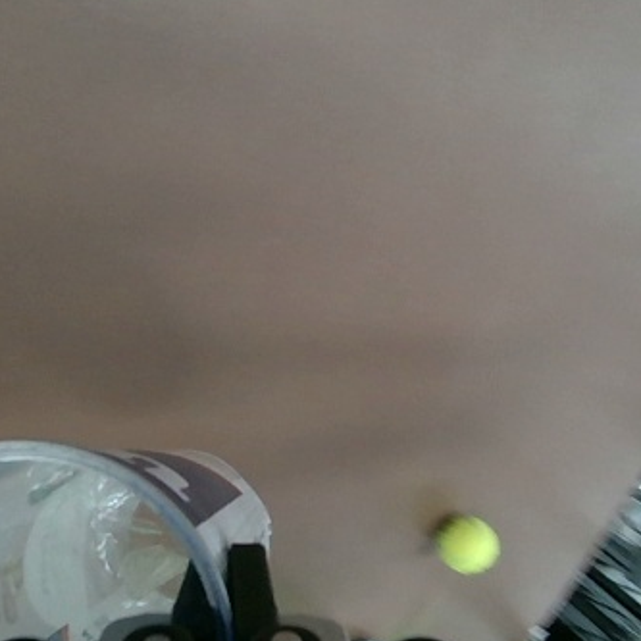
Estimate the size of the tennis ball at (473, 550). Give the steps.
Physical size ≈ 7.3 cm
Edge pixels: (445, 522), (489, 566)
Size in the image = √((489 − 445)² + (566 − 522)²) = 62 px
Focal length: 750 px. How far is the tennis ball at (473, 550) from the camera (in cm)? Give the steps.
Depth = focal length × physical size / size in the image = 750 × 7.3 / 62 = 88.3 cm
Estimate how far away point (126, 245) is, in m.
0.434
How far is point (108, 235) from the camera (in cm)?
42.4
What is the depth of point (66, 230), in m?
0.406
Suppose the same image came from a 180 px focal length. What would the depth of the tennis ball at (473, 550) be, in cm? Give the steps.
Depth = focal length × physical size / size in the image = 180 × 7.3 / 62 = 21.2 cm
